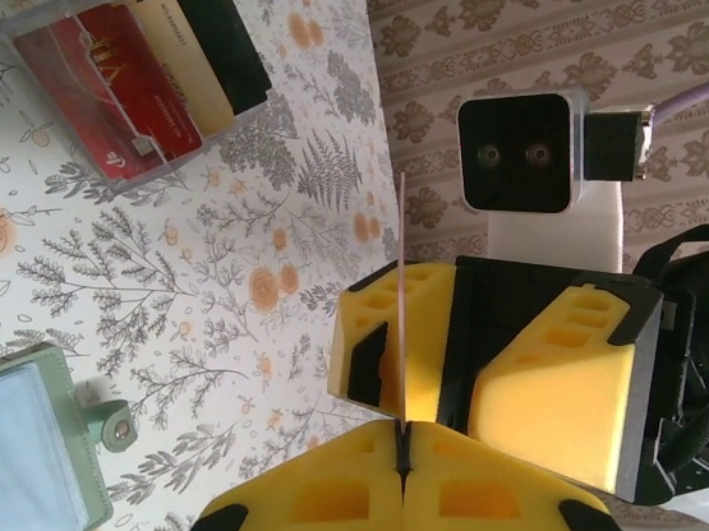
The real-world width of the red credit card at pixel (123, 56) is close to 3.1 cm.
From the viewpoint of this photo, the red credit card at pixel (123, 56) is 28.5 cm away.
